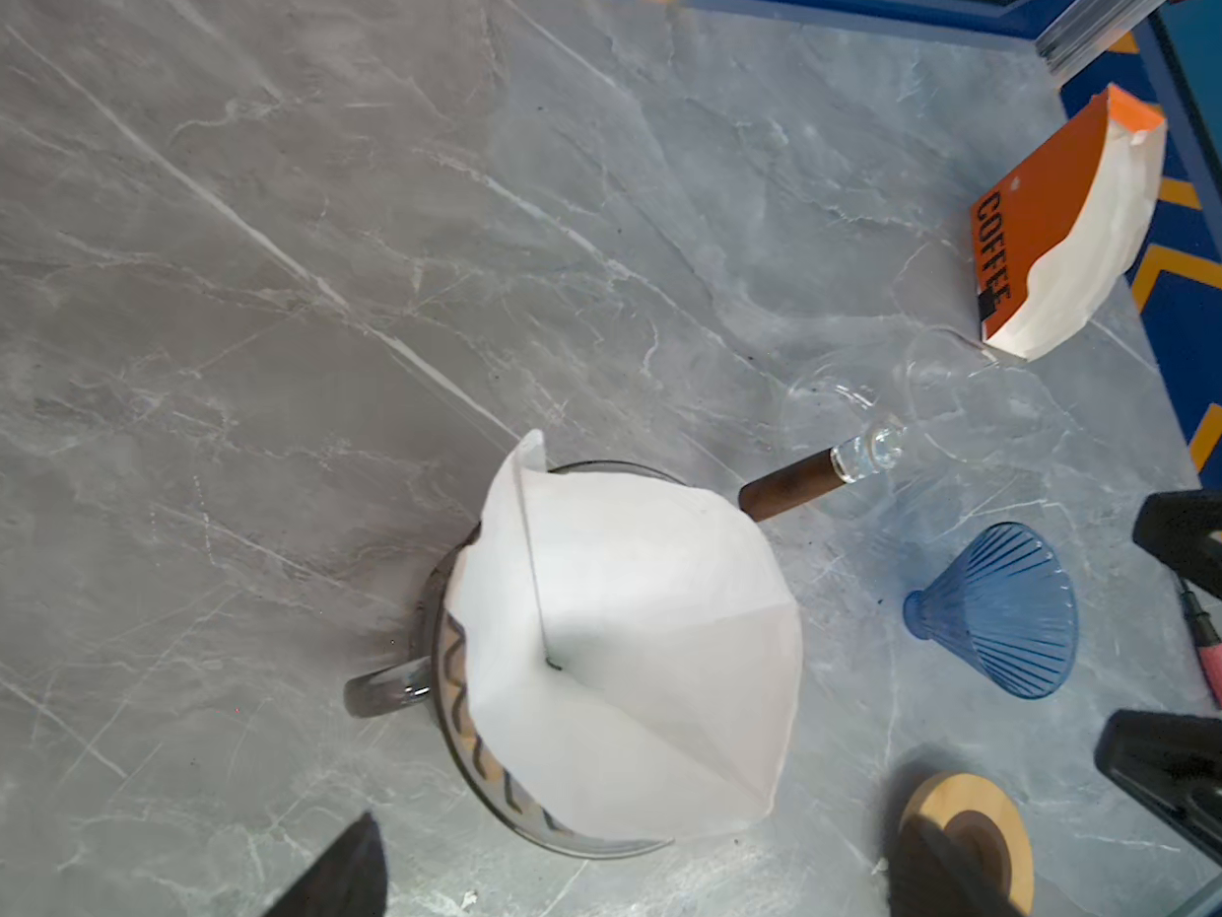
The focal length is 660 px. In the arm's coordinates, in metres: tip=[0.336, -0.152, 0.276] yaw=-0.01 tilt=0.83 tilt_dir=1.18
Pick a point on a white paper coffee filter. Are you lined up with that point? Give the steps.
White paper coffee filter: at (634, 656)
Spot straight below the gripper: (524, 791)
Error right in the image ≈ 0.052 m
Error up in the image ≈ 0.033 m
Image right, in the arm's axes = (cos(yaw), sin(yaw)) = (cos(-0.01), sin(-0.01)) = (1.000, -0.010)
Image up, in the arm's axes = (-sin(yaw), cos(yaw)) = (0.010, 1.000)
Move = error right · image right + error up · image up = 0.052 · (1.000, -0.010) + 0.033 · (0.010, 1.000) = (0.052, 0.032) m
Target = tip + move = (0.336, -0.152) + (0.052, 0.032) = (0.388, -0.120) m
Length of the move = √(0.052² + 0.032²) = 0.061 m
Lined up (within 0.02 m)? 0.061 ≥ 0.02, so no
